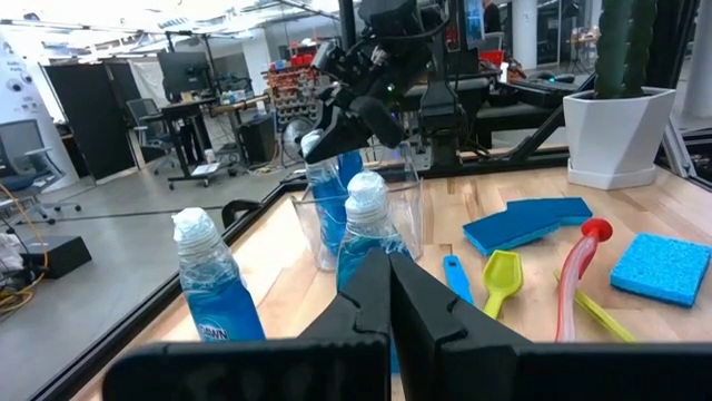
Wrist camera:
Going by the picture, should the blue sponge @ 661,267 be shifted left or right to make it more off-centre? Right.
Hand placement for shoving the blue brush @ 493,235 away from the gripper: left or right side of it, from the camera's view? Left.
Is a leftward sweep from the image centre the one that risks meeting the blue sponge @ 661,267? No.
